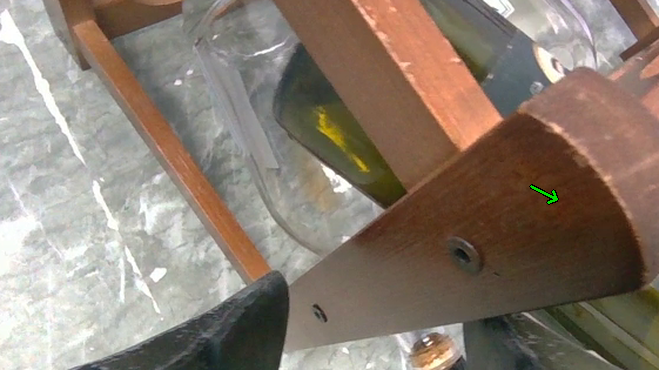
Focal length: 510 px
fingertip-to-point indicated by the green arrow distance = 88 mm
